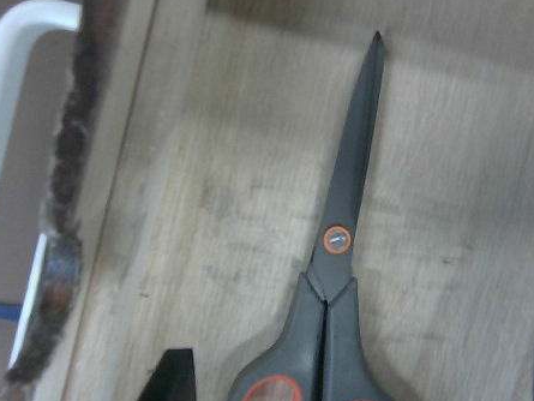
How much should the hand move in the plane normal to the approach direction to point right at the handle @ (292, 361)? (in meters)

0.022 m to the left, 0.024 m down

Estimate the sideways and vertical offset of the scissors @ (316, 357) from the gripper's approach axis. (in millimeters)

13 mm to the left, 23 mm down

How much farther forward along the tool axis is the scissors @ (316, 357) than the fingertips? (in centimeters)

5.0 cm

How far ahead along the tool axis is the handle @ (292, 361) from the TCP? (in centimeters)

4.9 cm

